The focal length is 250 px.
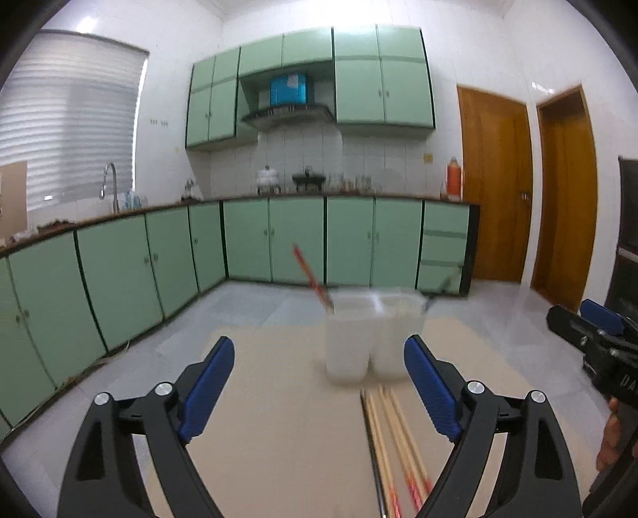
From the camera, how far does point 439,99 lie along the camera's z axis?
1707 mm

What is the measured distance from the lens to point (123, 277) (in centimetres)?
104.3

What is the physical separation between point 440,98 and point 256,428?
104.88 inches

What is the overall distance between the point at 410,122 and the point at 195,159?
212.0cm

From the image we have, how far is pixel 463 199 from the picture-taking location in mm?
1971

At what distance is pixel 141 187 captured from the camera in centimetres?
157.2

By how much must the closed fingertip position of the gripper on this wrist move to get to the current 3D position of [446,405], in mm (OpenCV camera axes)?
(45, 13, -63)

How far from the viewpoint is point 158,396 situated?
63 millimetres

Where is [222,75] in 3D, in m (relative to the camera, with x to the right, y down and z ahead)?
(-0.933, -1.889, 1.662)

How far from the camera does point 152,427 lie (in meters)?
0.049

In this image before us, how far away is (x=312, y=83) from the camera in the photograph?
6.195 feet

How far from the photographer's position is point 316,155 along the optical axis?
2.169 meters

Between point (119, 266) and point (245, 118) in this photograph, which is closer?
point (119, 266)

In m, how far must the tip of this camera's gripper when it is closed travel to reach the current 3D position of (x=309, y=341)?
0.336

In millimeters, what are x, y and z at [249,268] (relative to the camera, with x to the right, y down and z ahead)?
(-615, -21, 2099)

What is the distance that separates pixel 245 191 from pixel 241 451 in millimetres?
2556

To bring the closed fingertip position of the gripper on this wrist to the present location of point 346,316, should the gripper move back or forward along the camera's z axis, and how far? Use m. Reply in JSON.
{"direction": "forward", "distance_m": 0.178}

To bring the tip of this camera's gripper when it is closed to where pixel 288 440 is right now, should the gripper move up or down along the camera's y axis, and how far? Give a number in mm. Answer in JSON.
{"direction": "down", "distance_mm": 169}

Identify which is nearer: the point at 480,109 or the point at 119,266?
the point at 119,266

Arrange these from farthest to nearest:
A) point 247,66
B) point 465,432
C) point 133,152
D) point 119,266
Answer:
point 247,66 > point 133,152 > point 119,266 > point 465,432

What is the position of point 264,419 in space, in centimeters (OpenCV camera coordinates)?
(-7.2, 19.4, 27.1)

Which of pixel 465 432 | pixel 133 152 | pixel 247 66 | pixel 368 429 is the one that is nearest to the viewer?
pixel 465 432

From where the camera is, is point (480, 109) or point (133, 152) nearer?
point (133, 152)

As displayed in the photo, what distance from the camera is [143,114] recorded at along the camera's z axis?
4.467 ft

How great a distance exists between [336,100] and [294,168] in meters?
0.843

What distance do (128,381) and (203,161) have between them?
7.580 feet

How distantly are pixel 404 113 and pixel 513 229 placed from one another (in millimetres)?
1604
